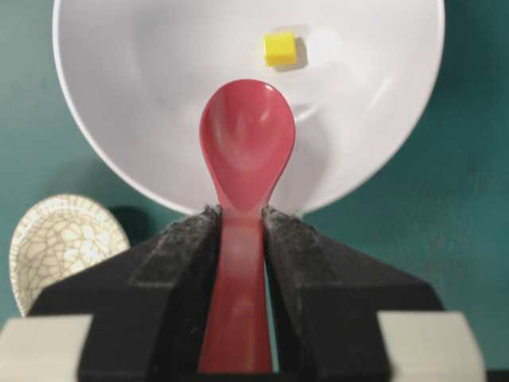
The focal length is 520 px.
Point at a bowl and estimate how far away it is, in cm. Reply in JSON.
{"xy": [128, 95], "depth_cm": 22.8}
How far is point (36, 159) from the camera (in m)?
0.278
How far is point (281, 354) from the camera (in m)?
0.113
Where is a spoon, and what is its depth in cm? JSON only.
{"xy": [246, 150], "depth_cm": 19.8}
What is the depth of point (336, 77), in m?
0.240
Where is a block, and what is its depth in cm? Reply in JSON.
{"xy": [279, 48], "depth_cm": 23.7}
